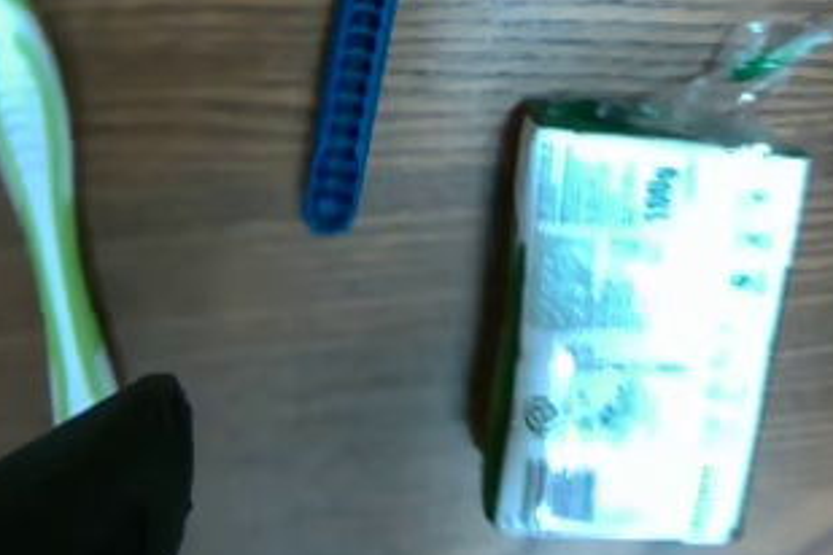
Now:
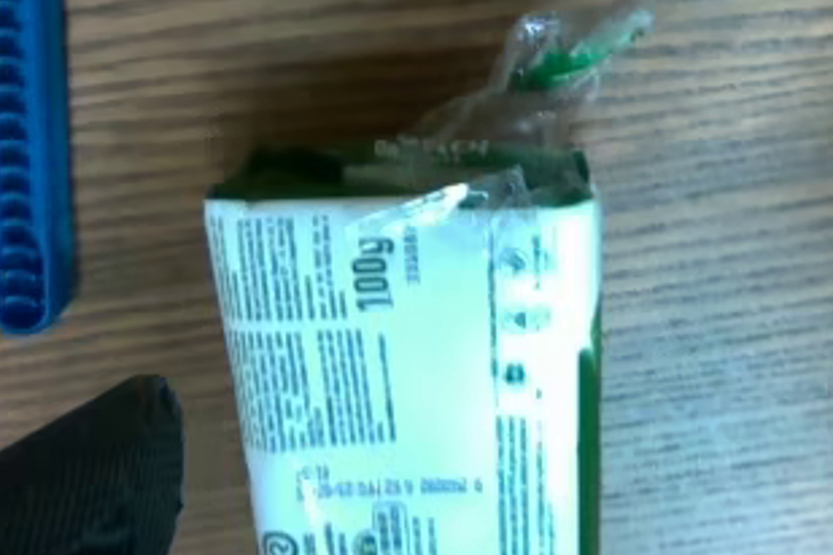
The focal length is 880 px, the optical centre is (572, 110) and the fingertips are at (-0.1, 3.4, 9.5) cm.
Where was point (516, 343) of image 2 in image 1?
[747, 258]
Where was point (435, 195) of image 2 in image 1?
[707, 140]
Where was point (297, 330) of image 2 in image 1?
[594, 233]
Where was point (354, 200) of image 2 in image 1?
[653, 138]
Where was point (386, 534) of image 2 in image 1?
[622, 403]
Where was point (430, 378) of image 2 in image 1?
[683, 279]
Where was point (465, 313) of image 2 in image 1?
[717, 231]
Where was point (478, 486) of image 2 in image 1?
[697, 369]
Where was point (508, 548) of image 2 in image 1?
[708, 420]
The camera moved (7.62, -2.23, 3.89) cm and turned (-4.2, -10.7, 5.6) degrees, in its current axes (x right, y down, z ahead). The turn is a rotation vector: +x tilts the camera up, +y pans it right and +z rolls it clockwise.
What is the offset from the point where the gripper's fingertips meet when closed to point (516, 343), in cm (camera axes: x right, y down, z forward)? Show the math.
Match in image 1: (747, 258)
Lens distortion: small
Without the rotation = (747, 258) rotated by (4.2, 10.7, -5.6) degrees = (935, 172)
Disparity in x = 935 - 516 = 419 px
Pixels from centre = 935 - 572 = 363 px
Depth = (focal length × move right - pixels from centre × move ahead) / disparity = (880 × 7.62 - 363 × 3.89) / 419 = (6705.6 - 1412.07) / 419 = 5293.53 / 419 = 12.6 cm
Right of the camera = (x - centre x) × depth / focal length = (516 - 572) × 12.6 / 880 = -0.8 cm
Down from the camera = (y - centre y) × depth / focal length = (343 - 110) × 12.6 / 880 = 3.3 cm
From the fingertips = (right, down, depth) - fingertips = (-0.8, 3.3, 12.6) - (-0.1, 3.4, 9.5) = (-0.7, -0.1, 3.1) cm
Is that point where the fingertips would close? no
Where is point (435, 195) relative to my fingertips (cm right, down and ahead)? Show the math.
Match in image 1: (707, 140)
Lens distortion: small
Without the rotation = (707, 140) rotated by (4.2, 10.7, -5.6) degrees = (881, 53)
Disparity in x = 881 - 435 = 446 px
Pixels from centre = 881 - 572 = 309 px
Depth = (focal length × move right - pixels from centre × move ahead) / disparity = (880 × 7.62 - 309 × 3.89) / 446 = (6705.6 - 1202.01) / 446 = 5503.59 / 446 = 12.3 cm
Right of the camera = (x - centre x) × depth / focal length = (435 - 572) × 12.3 / 880 = -1.9 cm
Down from the camera = (y - centre y) × depth / focal length = (195 - 110) × 12.3 / 880 = 1.2 cm
From the fingertips = (right, down, depth) - fingertips = (-1.9, 1.2, 12.3) - (-0.1, 3.4, 9.5) = (-1.8, -2.2, 2.8) cm
Is that point where the fingertips would close? no
